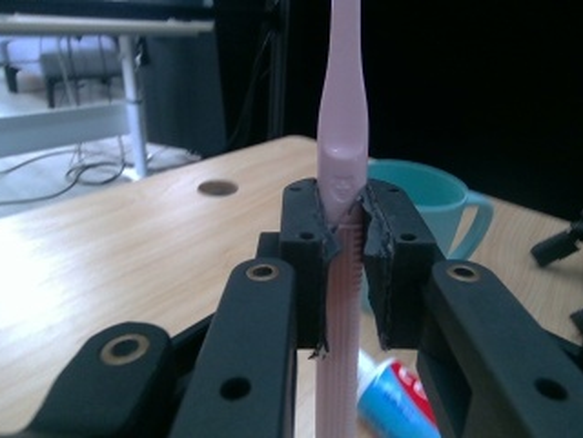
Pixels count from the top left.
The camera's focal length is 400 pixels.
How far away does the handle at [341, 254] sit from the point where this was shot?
The handle at [341, 254] sits about 3.9 inches away.
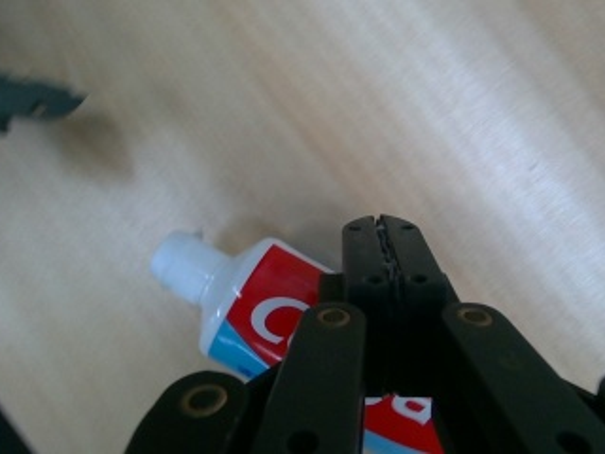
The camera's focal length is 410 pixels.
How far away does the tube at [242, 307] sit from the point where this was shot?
The tube at [242, 307] sits about 3.4 inches away.
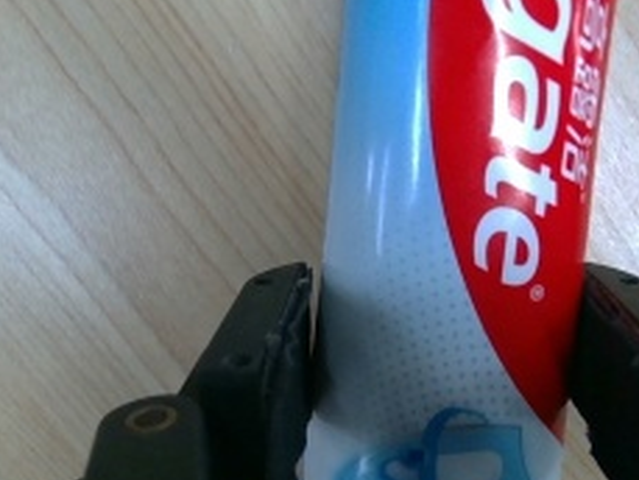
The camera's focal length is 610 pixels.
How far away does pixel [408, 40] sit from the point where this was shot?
Pixel [408, 40] sits about 3.0 inches away.
